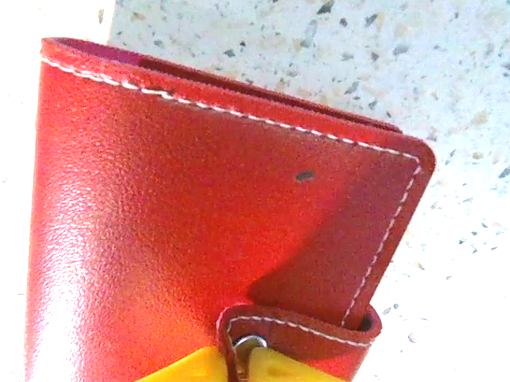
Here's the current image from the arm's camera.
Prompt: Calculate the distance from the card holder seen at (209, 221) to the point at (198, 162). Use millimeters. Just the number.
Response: 12

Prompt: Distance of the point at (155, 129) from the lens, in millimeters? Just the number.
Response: 72

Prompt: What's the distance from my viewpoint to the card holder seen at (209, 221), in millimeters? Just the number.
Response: 80

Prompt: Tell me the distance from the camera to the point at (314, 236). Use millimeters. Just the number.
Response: 82

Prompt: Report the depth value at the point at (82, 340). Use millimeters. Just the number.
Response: 91

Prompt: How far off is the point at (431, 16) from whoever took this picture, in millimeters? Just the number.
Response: 84

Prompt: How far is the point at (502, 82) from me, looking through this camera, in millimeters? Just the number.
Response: 89

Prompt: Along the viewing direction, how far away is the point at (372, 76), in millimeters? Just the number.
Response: 88

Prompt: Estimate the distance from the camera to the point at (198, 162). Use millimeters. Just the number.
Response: 75

